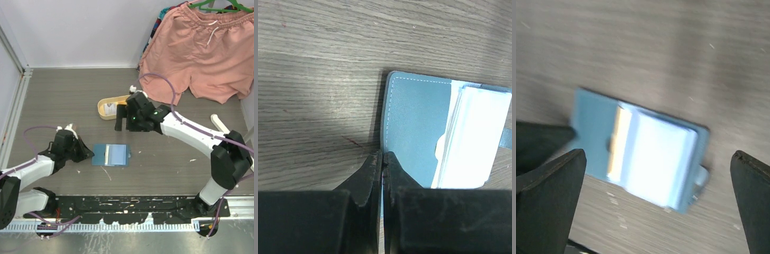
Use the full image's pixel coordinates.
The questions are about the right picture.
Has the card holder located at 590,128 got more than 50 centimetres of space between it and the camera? no
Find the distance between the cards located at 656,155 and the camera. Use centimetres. roughly 27.8 centimetres
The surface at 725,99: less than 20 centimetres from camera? no
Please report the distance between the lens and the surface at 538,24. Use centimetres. roughly 30.7 centimetres
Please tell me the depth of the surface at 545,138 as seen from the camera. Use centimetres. roughly 29.0 centimetres
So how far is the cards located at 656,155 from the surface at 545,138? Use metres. roughly 0.123 metres
